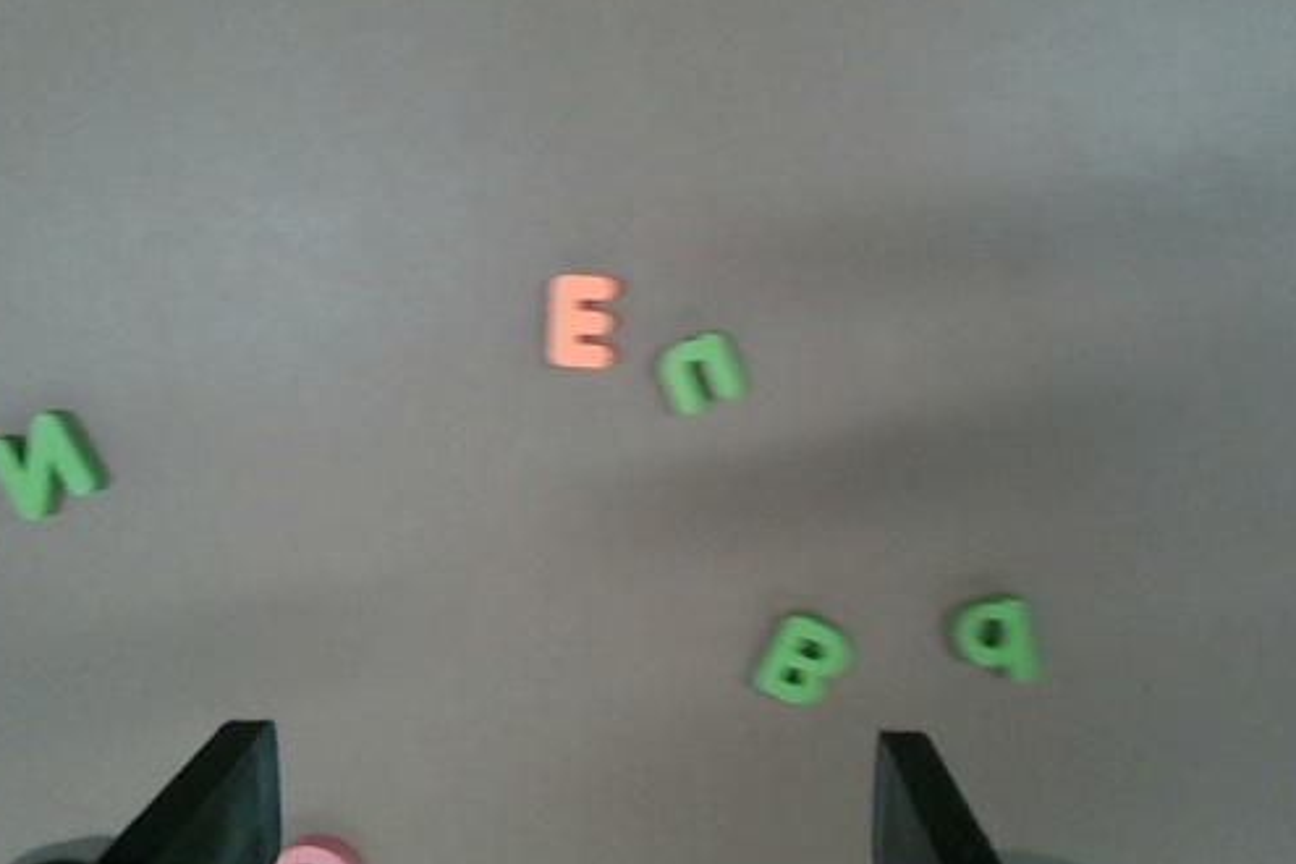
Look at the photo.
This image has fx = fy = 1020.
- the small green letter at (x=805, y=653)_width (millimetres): 26
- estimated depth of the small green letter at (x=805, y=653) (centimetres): 36.9
